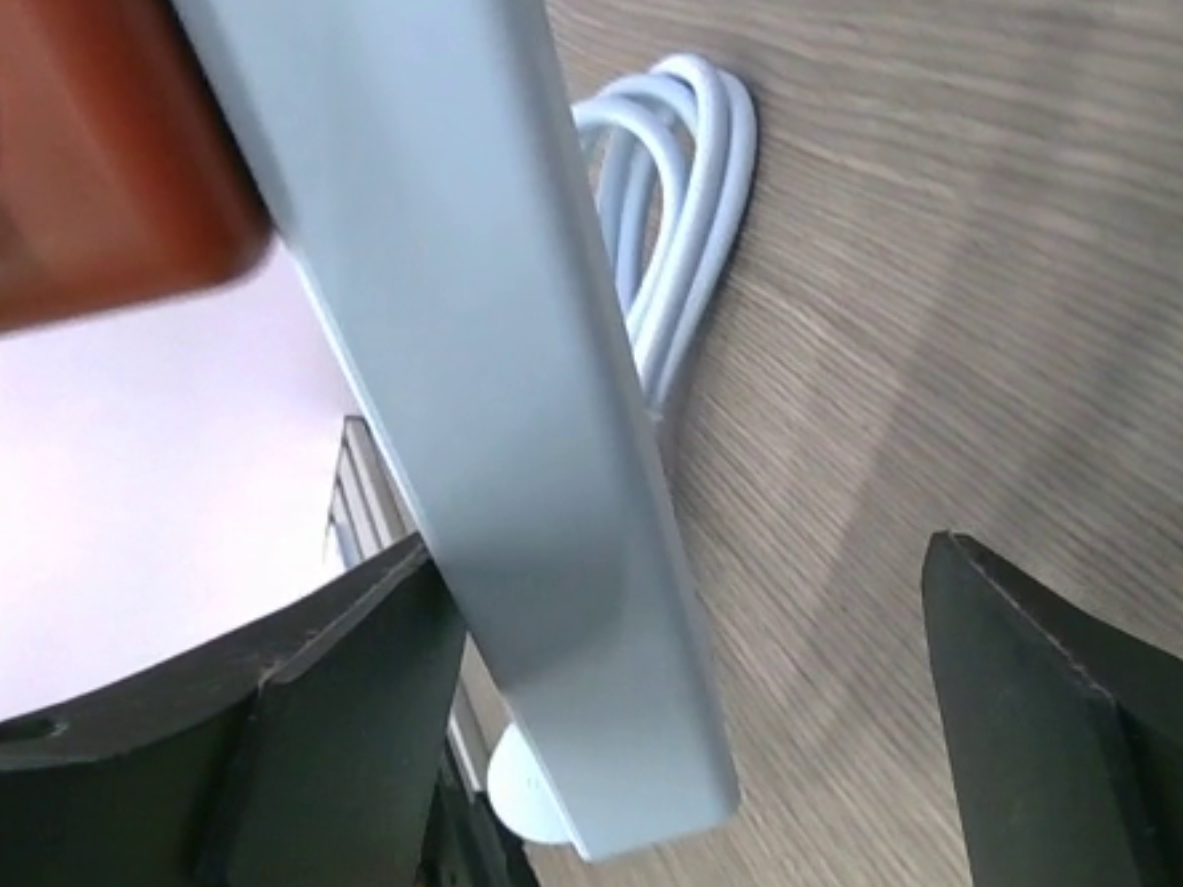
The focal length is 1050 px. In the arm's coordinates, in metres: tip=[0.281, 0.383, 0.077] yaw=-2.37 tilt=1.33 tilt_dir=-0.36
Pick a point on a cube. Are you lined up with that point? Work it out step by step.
Cube: pixel (14, 94)
Spot straight below the gripper: (1010, 577)
Offset right in the picture ≈ 0.046 m, ignoring height (the point only appears left of the landing spot because of the viewpoint)
Offset up in the picture ≈ 0.028 m
Picture right, in the arm's axes = (cos(yaw), sin(yaw)) = (cos(-2.37), sin(-2.37)) = (-0.717, -0.697)
Picture up, in the arm's axes = (-sin(yaw), cos(yaw)) = (0.697, -0.717)
Move = offset right × picture right + offset up × picture up = 0.046 × (-0.717, -0.697) + 0.028 × (0.697, -0.717) = (-0.013, -0.052) m
Goal = tip + move = (0.281, 0.383) + (-0.013, -0.052) = (0.268, 0.331) m
Length of the move = √((-0.013)² + (-0.052)²) = 0.054 m
Lined up (within 0.02 m)? 0.054 ≥ 0.02, so no
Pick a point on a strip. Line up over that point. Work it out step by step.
Strip: pixel (480, 307)
Spot straight below the gripper: (1010, 577)
Offset right in the picture ≈ 0.039 m, ignoring height (the point only appears left of the landing spot because of the viewpoint)
Offset up in the picture ≈ 0.019 m
Picture right, in the arm's axes = (cos(yaw), sin(yaw)) = (cos(-2.37), sin(-2.37)) = (-0.717, -0.697)
Picture up, in the arm's axes = (-sin(yaw), cos(yaw)) = (0.697, -0.717)
Move = offset right × picture right + offset up × picture up = 0.039 × (-0.717, -0.697) + 0.019 × (0.697, -0.717) = (-0.015, -0.041) m
Goal = tip + move = (0.281, 0.383) + (-0.015, -0.041) = (0.266, 0.342) m
Length of the move = √((-0.015)² + (-0.041)²) = 0.044 m
Already lined up (within 0.02 m)? 0.044 ≥ 0.02, so no
